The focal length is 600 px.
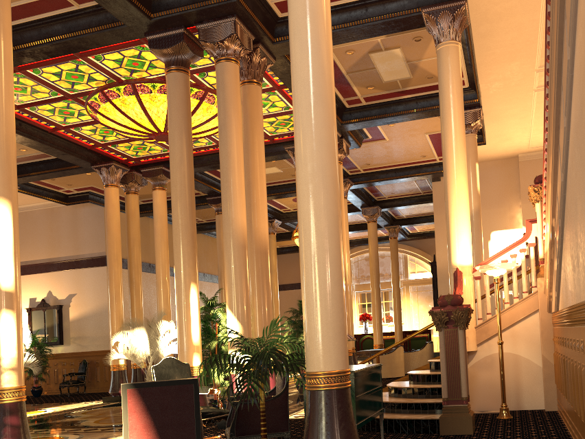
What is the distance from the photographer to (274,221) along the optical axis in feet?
75.3

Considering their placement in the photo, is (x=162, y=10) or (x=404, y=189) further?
(x=404, y=189)

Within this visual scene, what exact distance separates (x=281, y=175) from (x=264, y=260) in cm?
912

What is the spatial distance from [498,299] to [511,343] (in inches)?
39.5

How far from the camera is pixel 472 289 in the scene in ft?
27.5

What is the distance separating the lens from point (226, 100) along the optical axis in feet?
30.4

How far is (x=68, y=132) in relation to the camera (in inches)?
568

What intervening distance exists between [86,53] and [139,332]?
6.93 m

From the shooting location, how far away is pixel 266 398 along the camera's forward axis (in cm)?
581

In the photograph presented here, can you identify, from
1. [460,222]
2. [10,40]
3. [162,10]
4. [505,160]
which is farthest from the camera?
[505,160]

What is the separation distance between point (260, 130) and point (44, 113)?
5614 mm

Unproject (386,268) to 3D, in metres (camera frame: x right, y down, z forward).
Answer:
(4.82, 2.44, 30.03)

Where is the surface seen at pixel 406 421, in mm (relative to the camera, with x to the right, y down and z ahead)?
(1375, 2364, 6697)

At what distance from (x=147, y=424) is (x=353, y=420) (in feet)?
5.85

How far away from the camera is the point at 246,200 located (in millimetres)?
9844

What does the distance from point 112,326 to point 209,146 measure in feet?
16.5

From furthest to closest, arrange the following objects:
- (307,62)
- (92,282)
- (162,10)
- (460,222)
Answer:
(92,282) > (162,10) > (460,222) > (307,62)

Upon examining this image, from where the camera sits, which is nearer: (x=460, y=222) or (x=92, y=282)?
(x=460, y=222)

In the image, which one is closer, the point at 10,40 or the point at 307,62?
the point at 307,62

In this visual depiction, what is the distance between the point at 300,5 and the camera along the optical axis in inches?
202

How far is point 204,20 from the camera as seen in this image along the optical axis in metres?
9.40

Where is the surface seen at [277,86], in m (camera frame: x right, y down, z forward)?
(-0.29, -2.52, 12.32)

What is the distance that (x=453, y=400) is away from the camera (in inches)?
254
